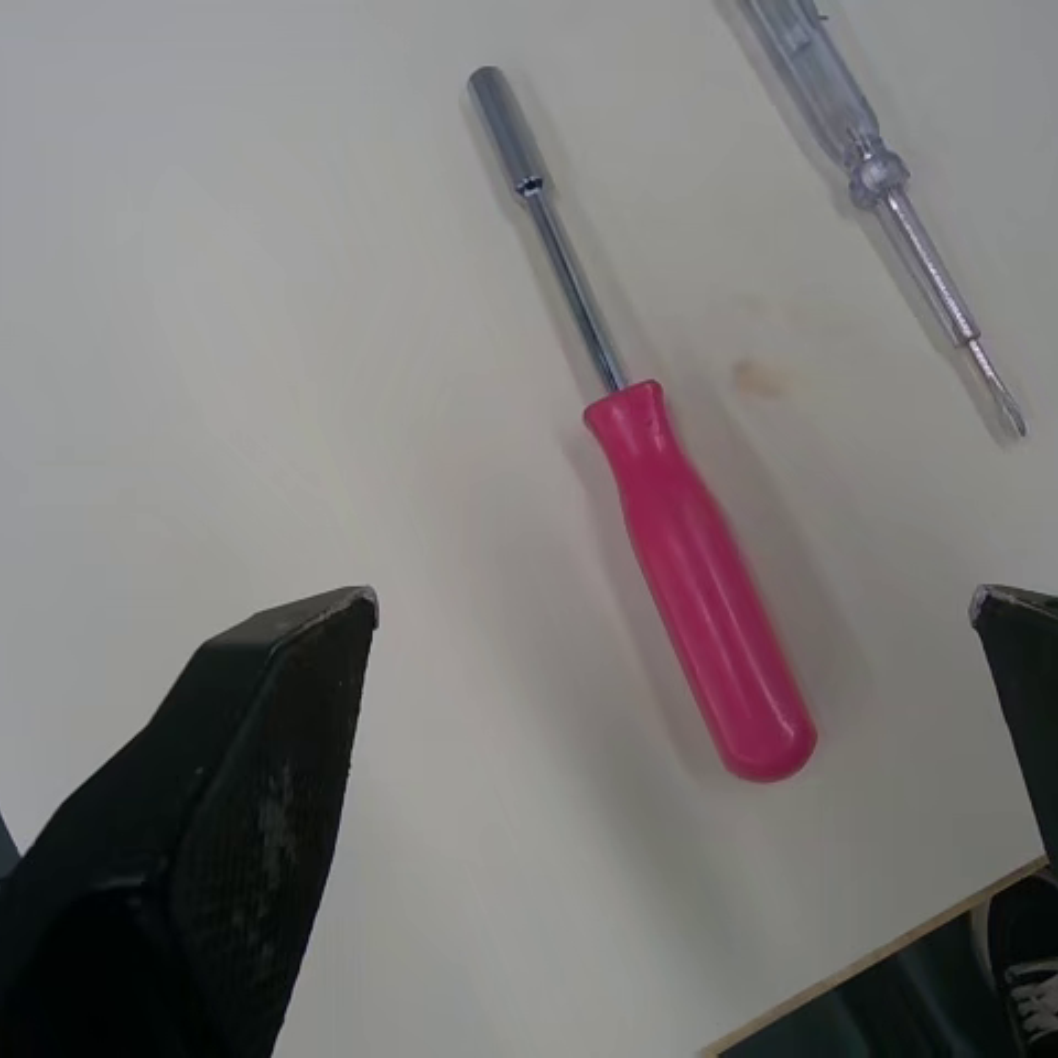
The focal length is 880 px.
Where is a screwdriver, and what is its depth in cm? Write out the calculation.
Position in the image: (684, 549)
Edges: (480, 68), (781, 776)
Size in the image = √((781 − 480)² + (776 − 68)²) = 769 px
Real size ≈ 18.0 cm
Depth = focal length × real size / size in the image = 880 × 18.0 / 769 = 20.6 cm
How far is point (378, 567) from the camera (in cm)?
21.8
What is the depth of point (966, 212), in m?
0.202
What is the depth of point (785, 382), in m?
0.205
